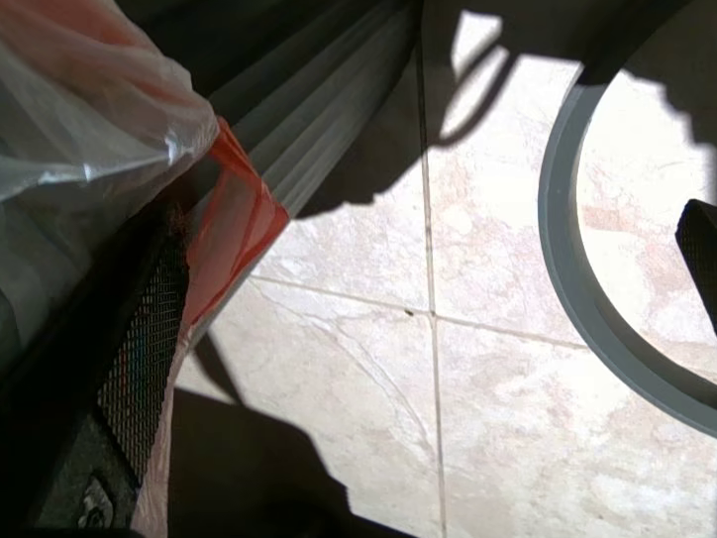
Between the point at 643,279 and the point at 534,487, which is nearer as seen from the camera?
the point at 643,279

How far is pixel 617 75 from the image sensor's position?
250 millimetres

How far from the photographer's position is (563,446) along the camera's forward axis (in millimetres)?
395

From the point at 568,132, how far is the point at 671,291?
0.314 ft

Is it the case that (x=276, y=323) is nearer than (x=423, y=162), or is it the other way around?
(x=423, y=162)

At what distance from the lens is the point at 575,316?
1.030 feet

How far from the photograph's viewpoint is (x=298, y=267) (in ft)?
1.321

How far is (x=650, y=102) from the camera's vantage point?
25.1 centimetres

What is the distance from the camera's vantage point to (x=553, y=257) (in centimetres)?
31.0

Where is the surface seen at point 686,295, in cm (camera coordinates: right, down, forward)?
(15.6, 1.3, 29.7)

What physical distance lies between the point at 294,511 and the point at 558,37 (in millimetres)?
454

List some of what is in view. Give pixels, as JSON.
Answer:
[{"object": "hoop", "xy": [576, 280]}]

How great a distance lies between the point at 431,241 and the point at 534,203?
0.063m

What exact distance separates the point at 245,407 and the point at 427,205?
0.888 feet

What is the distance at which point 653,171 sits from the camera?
26.8 cm

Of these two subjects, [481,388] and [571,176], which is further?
[481,388]

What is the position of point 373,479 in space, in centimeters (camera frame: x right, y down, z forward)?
(1.2, 16.3, 50.5)

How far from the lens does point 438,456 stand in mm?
453
